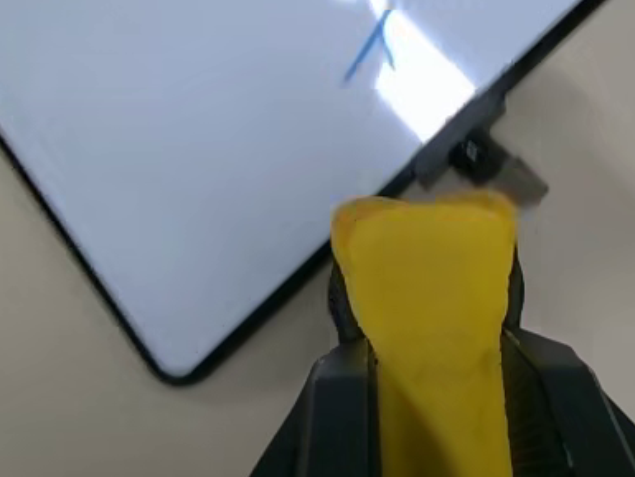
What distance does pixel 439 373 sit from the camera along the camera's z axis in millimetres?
89

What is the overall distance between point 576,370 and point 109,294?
188mm

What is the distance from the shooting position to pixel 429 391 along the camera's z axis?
8.8 cm

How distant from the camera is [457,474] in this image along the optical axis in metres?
0.084

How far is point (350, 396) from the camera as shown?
0.074 m

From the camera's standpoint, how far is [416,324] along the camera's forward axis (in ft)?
0.304

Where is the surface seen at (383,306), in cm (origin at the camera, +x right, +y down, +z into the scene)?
(1.0, 1.0, 9.5)

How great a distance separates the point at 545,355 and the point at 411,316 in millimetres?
21

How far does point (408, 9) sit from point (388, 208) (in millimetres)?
123

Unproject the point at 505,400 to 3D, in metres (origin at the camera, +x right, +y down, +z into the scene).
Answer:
(0.027, 0.023, 0.089)

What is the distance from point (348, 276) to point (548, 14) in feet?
0.439

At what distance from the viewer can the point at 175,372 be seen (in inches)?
8.76

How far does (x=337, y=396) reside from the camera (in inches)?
2.90

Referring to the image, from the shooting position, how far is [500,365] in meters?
0.091

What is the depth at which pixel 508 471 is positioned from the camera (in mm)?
85

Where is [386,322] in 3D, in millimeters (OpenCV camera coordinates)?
(10, 12, 94)
